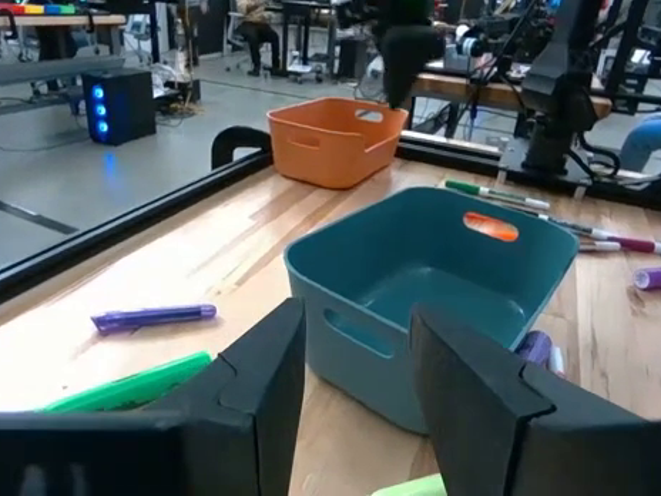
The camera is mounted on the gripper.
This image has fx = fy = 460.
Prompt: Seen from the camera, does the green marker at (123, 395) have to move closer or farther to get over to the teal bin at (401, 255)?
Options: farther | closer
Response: farther

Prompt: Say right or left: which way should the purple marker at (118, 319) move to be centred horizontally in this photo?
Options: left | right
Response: right

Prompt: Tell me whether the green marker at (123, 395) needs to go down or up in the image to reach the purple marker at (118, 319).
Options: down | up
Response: up

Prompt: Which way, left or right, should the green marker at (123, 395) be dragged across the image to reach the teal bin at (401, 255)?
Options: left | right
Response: right

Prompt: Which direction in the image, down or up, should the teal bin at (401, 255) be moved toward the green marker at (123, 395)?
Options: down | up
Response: down

